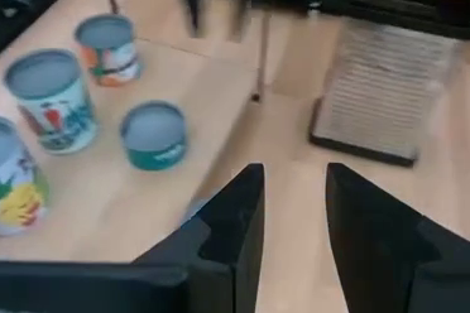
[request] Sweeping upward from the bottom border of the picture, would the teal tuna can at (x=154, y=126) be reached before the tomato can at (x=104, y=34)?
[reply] Yes.
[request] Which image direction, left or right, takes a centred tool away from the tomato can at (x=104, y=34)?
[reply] Right.
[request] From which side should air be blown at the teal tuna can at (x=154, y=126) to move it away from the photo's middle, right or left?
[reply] Right.
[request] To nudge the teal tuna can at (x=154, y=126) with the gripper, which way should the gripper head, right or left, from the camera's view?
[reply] Left.
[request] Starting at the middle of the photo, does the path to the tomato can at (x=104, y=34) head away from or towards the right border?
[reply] Away from.
